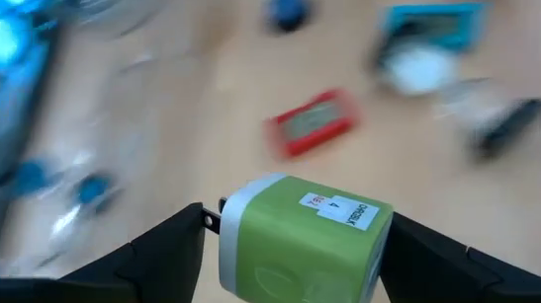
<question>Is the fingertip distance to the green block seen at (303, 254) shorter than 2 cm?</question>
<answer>No.</answer>
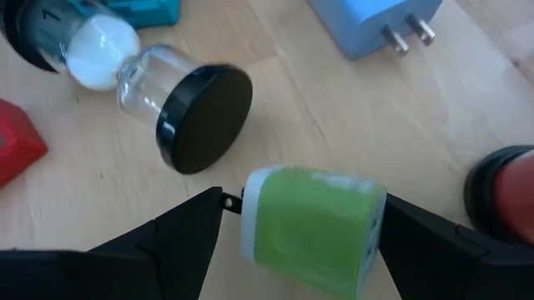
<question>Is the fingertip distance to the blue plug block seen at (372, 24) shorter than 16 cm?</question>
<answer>Yes.</answer>
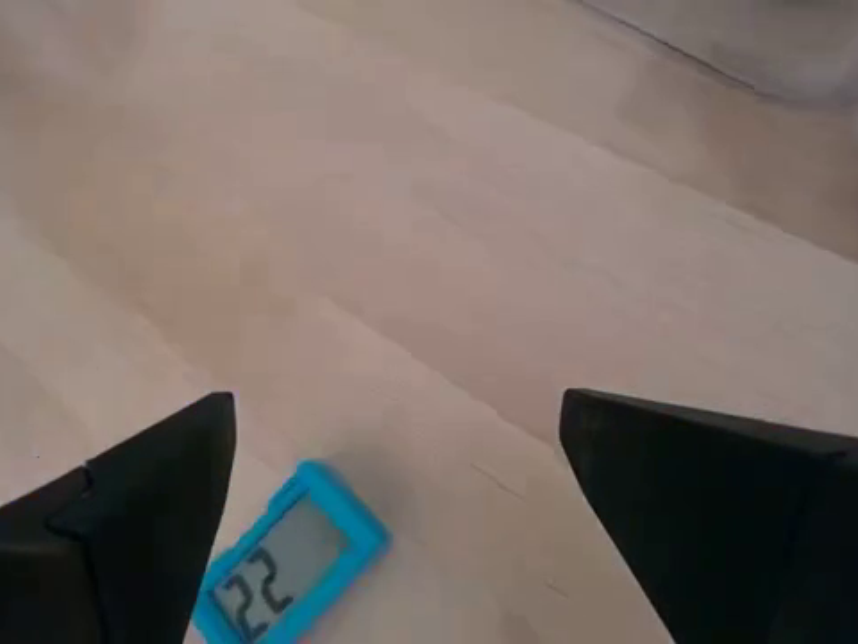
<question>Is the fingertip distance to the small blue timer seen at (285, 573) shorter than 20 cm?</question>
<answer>Yes.</answer>
